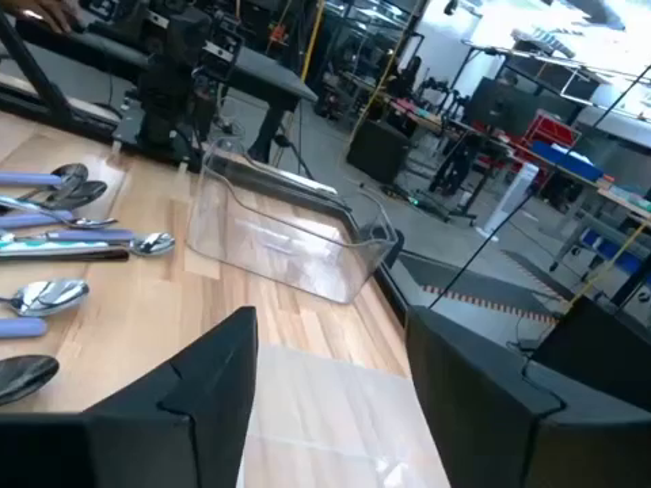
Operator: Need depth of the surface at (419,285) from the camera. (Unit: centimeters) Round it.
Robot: 297 centimetres
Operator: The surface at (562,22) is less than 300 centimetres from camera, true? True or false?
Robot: false
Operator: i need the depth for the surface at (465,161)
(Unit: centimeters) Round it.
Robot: 466 centimetres
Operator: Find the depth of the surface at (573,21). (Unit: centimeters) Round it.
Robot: 480 centimetres
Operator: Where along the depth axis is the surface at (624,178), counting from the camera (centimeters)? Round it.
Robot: 459 centimetres
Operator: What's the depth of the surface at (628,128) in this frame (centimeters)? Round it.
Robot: 482 centimetres
